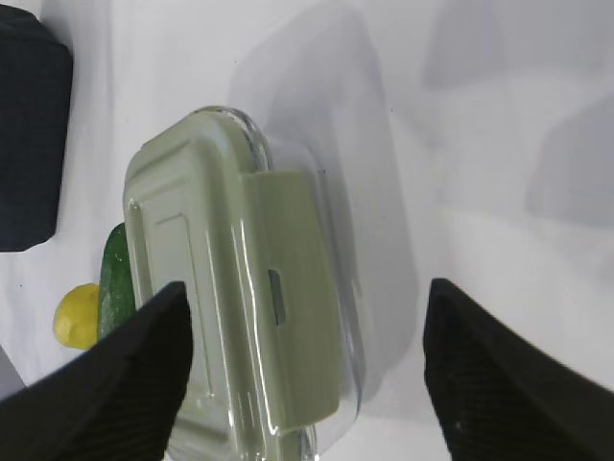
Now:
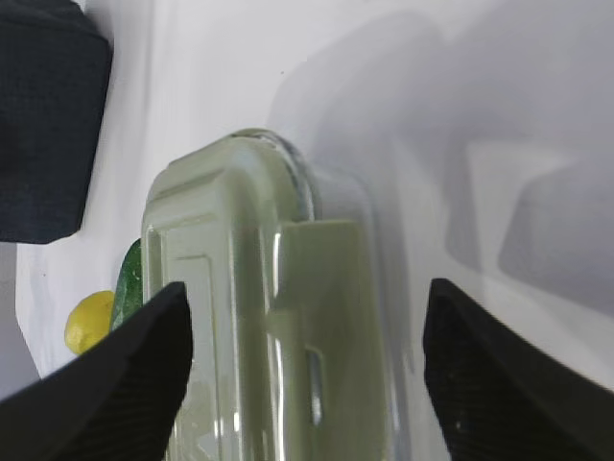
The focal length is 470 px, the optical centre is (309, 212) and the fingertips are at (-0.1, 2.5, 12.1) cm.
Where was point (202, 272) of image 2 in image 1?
[181, 229]
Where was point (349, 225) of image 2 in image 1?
[300, 173]
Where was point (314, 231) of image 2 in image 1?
[269, 179]
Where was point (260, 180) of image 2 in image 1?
[222, 144]
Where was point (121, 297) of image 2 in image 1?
[106, 278]
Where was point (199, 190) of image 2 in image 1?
[172, 160]
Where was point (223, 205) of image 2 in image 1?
[193, 168]
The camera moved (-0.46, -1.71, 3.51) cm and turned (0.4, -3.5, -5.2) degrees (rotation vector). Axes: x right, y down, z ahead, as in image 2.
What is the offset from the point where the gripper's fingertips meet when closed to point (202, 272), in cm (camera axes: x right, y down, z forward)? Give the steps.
Match in image 1: (181, 229)
Lens distortion: small
Without the rotation = (181, 229) rotated by (-0.4, 3.5, 5.2) degrees = (210, 222)
Parallax in y = 222 - 272 = -50 px
Pixels from centre = 222 - 212 = 10 px
Depth = (focal length * move down - pixels from centre * move ahead) / parallax = (470 * (-1.71) - 10 * 3.51) / (-50) = (-803.7 - 35.1) / (-50) = -838.8 / (-50) = 16.8 cm
Right of the camera = (x - centre x) * depth / focal length = (202 - 309) * 16.8 / 470 = -3.8 cm
Down from the camera = (y - centre y) * depth / focal length = (272 - 212) * 16.8 / 470 = 2.1 cm
From the fingertips = (right, down, depth) - fingertips = (-3.8, 2.1, 16.8) - (-0.1, 2.5, 12.1) = (-3.7, -0.4, 4.7) cm
If I closed now, would that point be between the fingertips? no
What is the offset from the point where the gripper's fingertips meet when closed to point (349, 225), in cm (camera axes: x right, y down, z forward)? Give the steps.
Match in image 1: (300, 173)
Lens distortion: small
Without the rotation = (300, 173) rotated by (-0.4, 3.5, 5.2) degrees = (332, 177)
Parallax in y = 177 - 225 = -48 px
Pixels from centre = 177 - 212 = -35 px
Depth = (focal length * move down - pixels from centre * move ahead) / parallax = (470 * (-1.71) - (-35) * 3.51) / (-48) = (-803.7 - (-122.85)) / (-48) = -680.85 / (-48) = 14.2 cm
Right of the camera = (x - centre x) * depth / focal length = (349 - 309) * 14.2 / 470 = 1.2 cm
Down from the camera = (y - centre y) * depth / focal length = (225 - 212) * 14.2 / 470 = 0.4 cm
From the fingertips = (right, down, depth) - fingertips = (1.2, 0.4, 14.2) - (-0.1, 2.5, 12.1) = (1.3, -2.1, 2.1) cm
If I closed now, would that point be between the fingertips? no
